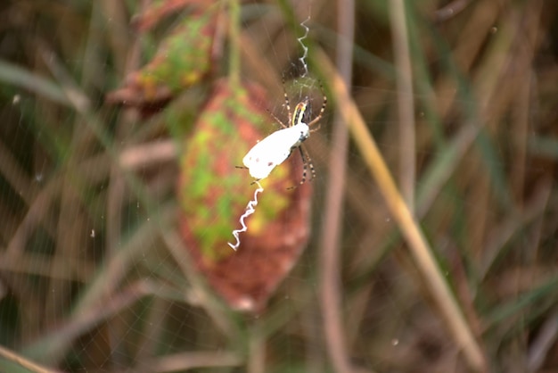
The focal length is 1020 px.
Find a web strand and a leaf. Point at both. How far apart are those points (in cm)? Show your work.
Web strand: at (246, 215), depth ≈ 30.6 cm
Leaf: at (232, 196), depth ≈ 29.3 cm
Offset in the image plane ≈ 0.7 cm
Depth offset = 30.6 - 29.3 = 1.3 cm
Total distance = √(offset in the image plane² + depth offset²) = √(0.7² + 1.3²) = 1.5 cm
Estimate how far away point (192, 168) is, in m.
0.29
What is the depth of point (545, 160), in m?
0.45
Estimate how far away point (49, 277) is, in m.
0.45
